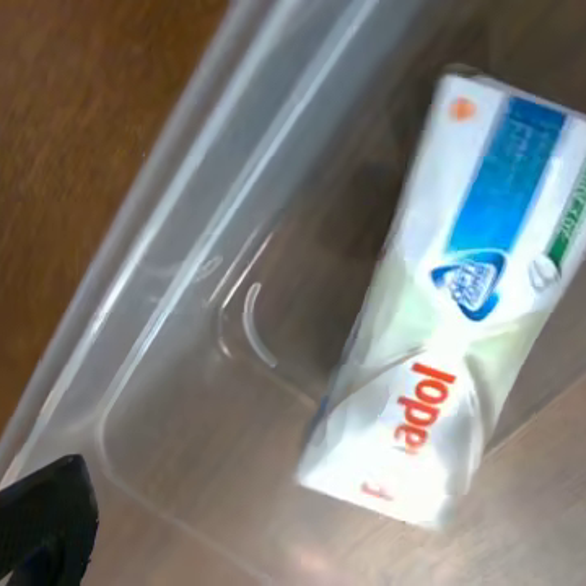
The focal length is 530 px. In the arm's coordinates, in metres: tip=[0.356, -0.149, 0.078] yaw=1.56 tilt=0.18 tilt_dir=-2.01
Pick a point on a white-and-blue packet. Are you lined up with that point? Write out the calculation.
White-and-blue packet: at (459, 352)
Going straight down, the gripper lands at: (382, 357)
Offset right in the picture ≈ 0.020 m
Offset up in the picture ≈ 0.004 m
Picture right, in the arm's axes = (cos(yaw), sin(yaw)) = (cos(1.56), sin(1.56)) = (0.011, 1.000)
Picture up, in the arm's axes = (-sin(yaw), cos(yaw)) = (-1.000, 0.011)
Move = offset right × picture right + offset up × picture up = 0.020 × (0.011, 1.000) + 0.004 × (-1.000, 0.011) = (-0.004, 0.020) m
Target = tip + move = (0.356, -0.149) + (-0.004, 0.020) = (0.352, -0.129) m
Length of the move = √((-0.004)² + 0.020²) = 0.02040 m
Lined up (within 0.02 m)? 0.02040 ≥ 0.02, so no
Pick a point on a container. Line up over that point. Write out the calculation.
Container: at (150, 285)
Going straight down, the gripper lands at: (382, 357)
Offset right in the picture ≈ -0.088 m
Offset up in the picture ≈ 0.000 m
Picture right, in the arm's axes = (cos(yaw), sin(yaw)) = (cos(1.56), sin(1.56)) = (0.011, 1.000)
Picture up, in the arm's axes = (-sin(yaw), cos(yaw)) = (-1.000, 0.011)
Move = offset right × picture right + offset up × picture up = -0.088 × (0.011, 1.000) + 0.000 × (-1.000, 0.011) = (-0.001, -0.088) m
Target = tip + move = (0.356, -0.149) + (-0.001, -0.088) = (0.355, -0.237) m
Length of the move = √((-0.001)² + (-0.088)²) = 0.088 m
Already lined up (within 0.02 m)? 0.088 ≥ 0.02, so no
